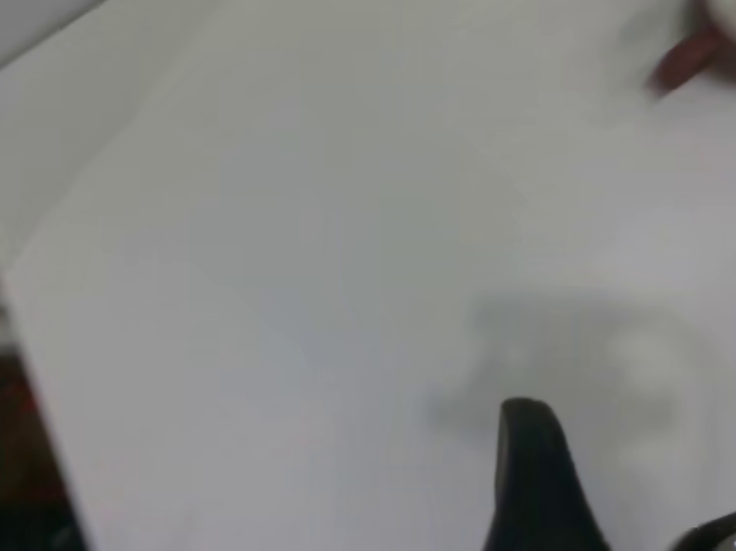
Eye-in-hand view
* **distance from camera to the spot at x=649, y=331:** 53.3 centimetres.
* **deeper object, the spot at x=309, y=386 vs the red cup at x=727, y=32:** The spot at x=309, y=386.
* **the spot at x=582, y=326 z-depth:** 54.5 centimetres.
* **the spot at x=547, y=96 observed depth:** 55.9 centimetres.
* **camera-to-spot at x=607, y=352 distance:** 54.0 centimetres.
